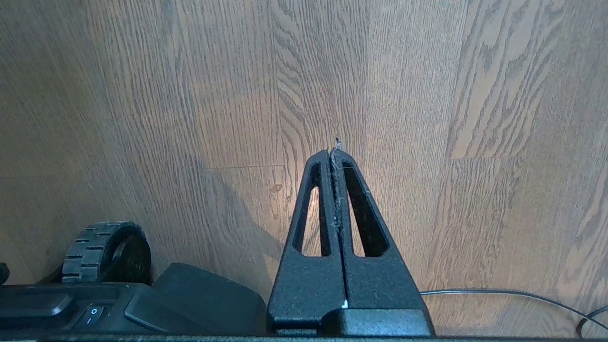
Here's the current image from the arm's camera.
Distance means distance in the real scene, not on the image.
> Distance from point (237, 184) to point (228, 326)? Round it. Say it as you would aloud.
twenty-two centimetres
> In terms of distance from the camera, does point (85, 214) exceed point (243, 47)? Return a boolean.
true
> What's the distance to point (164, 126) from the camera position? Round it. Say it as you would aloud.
forty-six centimetres
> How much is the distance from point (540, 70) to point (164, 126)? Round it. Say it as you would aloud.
fifty-five centimetres
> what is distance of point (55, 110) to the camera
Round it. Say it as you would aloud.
forty-six centimetres
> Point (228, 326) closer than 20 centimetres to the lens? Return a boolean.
false
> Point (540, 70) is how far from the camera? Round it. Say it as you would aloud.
forty-two centimetres
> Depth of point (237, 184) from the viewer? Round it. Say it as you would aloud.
fifty centimetres
